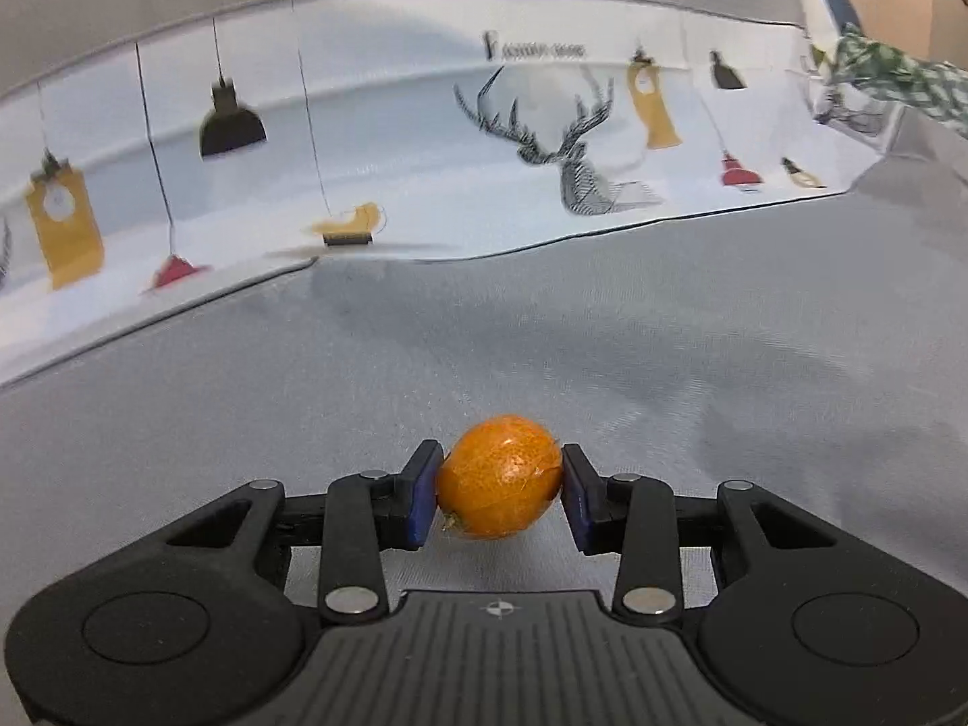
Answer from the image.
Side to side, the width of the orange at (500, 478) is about 3.3 cm.
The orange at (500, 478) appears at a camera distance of 11.5 cm.
